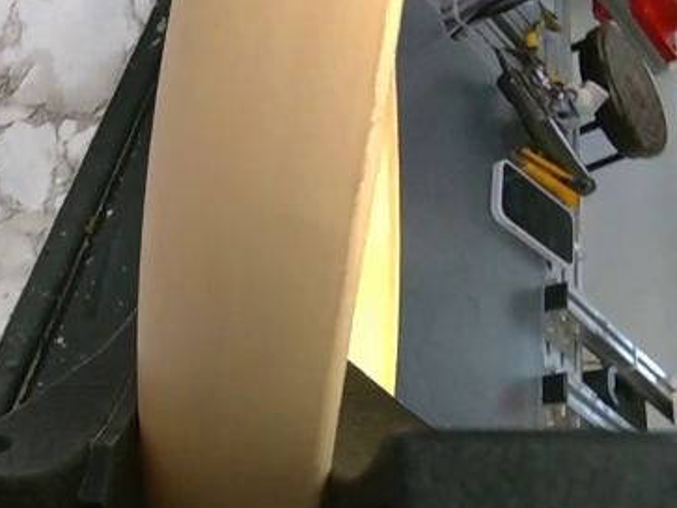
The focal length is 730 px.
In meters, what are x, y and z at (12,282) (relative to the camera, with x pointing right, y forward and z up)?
(-0.180, 0.387, -0.016)

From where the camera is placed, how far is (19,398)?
0.378 meters

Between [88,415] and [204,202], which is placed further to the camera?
[88,415]

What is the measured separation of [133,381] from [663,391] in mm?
1024

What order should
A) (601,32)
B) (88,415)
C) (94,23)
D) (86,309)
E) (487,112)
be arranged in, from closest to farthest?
(88,415) → (86,309) → (94,23) → (487,112) → (601,32)

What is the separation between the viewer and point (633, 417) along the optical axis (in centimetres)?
95.3

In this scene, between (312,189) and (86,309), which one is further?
(86,309)

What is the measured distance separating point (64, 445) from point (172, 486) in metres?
0.012

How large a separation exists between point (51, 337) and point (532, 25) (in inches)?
33.48

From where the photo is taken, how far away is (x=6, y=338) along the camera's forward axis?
0.379 meters

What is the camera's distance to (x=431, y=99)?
77.7 cm

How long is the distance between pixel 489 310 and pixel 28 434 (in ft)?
2.311

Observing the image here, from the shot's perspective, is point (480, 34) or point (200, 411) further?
point (480, 34)

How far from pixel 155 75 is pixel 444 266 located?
341 mm

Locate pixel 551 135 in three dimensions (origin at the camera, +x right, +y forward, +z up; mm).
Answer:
(253, 899, 143)

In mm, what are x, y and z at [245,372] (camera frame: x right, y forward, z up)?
(-8, 61, -10)

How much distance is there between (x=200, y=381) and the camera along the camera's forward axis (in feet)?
0.205

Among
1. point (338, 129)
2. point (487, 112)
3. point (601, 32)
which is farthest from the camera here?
point (601, 32)

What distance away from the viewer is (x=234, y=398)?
0.062m

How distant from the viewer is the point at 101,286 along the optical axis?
16.95 inches

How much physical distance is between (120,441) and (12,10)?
0.432m

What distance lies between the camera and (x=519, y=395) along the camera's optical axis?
75.7 cm

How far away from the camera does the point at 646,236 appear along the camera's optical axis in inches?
109.23
